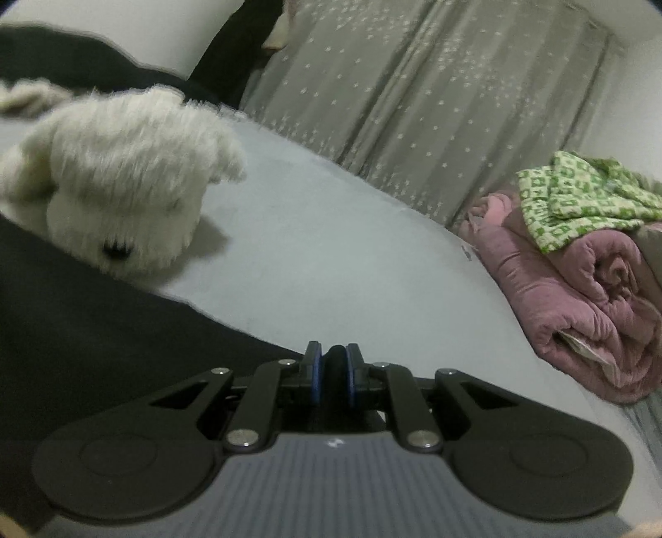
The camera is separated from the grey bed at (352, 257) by 38.1 centimeters.
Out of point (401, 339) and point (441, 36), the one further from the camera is point (441, 36).
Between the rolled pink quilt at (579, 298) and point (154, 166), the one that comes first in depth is point (154, 166).
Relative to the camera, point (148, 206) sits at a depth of 15.4 centimeters.
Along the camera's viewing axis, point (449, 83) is 155.9 centimeters out.
